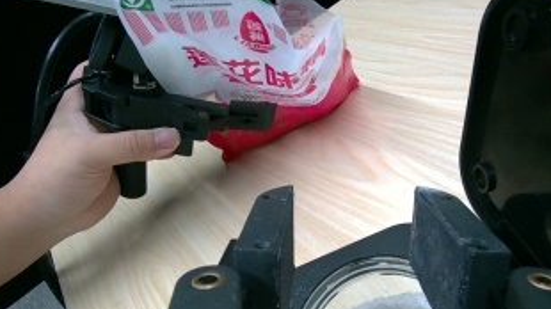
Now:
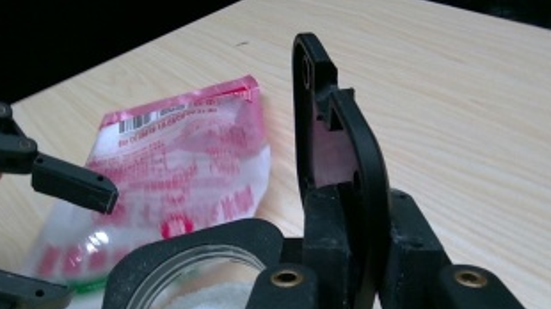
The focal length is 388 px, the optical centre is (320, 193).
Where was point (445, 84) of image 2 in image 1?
out of view
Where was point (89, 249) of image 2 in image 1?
hidden
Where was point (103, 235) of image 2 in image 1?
hidden
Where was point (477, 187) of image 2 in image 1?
out of view
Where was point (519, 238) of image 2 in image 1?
out of view
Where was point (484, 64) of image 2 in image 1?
out of view
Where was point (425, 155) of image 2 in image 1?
out of view
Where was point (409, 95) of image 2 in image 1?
hidden
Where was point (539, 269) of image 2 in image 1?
out of view
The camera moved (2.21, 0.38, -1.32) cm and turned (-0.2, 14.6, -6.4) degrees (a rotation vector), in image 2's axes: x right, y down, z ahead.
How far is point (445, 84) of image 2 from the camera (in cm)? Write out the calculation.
Same point in image 1: out of view, so can't triangulate
Depth ≈ 36.8 cm
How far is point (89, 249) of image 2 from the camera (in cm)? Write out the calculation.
Same point in image 1: hidden, so can't triangulate
Depth ≈ 23.4 cm
